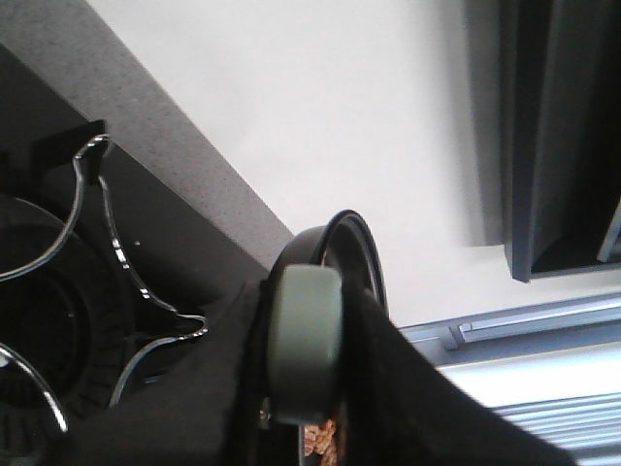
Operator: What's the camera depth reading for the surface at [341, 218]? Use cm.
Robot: Approximately 21.1 cm.
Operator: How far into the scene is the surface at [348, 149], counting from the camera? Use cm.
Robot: That's 55.8 cm.
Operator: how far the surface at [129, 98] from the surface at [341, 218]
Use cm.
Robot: The distance is about 27.5 cm.
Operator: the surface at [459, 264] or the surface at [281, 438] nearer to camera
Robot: The closer one is the surface at [281, 438].
